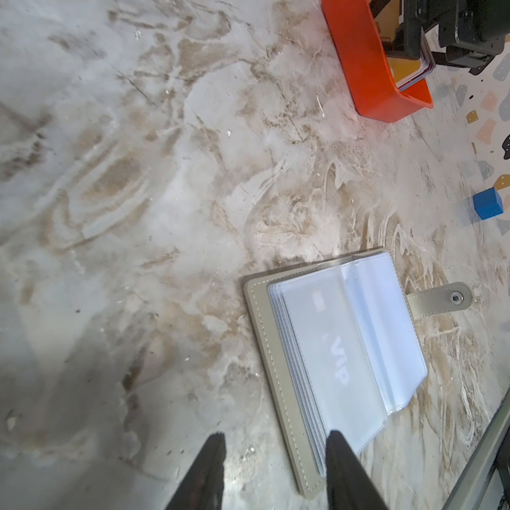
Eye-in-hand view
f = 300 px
[request] Does the orange tray at <383, 103> lie on the left-hand or right-hand side of the gripper?
[reply] right
[request] Along the gripper's forward direction, how far do the fingertips have left to the orange tray at <383, 103>? (Unit: mm)
[reply] 250 mm
